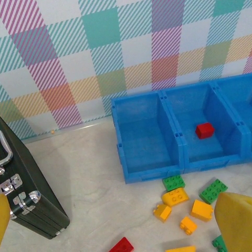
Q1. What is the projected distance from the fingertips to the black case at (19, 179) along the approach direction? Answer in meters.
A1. Approx. 0.228 m.

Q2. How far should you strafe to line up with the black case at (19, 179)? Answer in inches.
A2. Roughly 6.5 in to the left for the black case at (19, 179).

